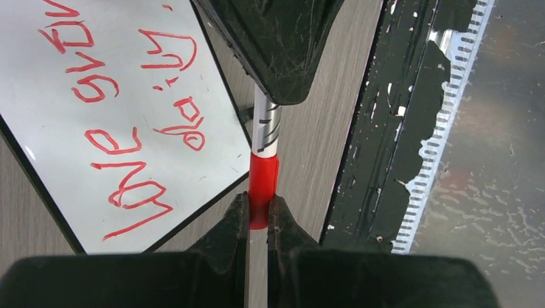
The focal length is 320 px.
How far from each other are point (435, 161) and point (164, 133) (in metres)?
0.350

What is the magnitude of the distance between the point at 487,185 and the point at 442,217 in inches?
2.98

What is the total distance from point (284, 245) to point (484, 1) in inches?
17.66

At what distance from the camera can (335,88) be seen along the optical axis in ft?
1.305

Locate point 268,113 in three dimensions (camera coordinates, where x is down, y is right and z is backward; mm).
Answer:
(-14, -1, -112)

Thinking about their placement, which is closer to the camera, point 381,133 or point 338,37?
point 338,37

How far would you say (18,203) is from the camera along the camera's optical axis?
0.386m

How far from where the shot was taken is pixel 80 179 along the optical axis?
22.8 centimetres

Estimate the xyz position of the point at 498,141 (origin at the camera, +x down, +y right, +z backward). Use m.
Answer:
(-0.017, 0.305, -0.436)

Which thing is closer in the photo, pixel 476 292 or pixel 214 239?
pixel 476 292

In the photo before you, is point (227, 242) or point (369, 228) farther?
point (369, 228)

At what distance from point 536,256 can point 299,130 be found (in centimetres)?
41.9

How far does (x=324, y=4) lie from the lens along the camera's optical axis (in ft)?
0.291

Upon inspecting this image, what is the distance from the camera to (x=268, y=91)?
3.97 inches

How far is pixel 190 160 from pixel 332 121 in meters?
0.192

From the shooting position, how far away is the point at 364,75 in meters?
0.402

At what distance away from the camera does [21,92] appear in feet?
0.679

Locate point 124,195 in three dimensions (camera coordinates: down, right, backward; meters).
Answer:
(0.034, -0.120, -0.251)

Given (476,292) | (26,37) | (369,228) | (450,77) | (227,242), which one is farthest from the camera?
(369,228)

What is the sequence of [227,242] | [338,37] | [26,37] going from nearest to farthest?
[227,242]
[26,37]
[338,37]

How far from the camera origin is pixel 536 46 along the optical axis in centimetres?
41.2

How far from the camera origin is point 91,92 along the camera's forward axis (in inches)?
9.51

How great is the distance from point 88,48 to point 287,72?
218 millimetres
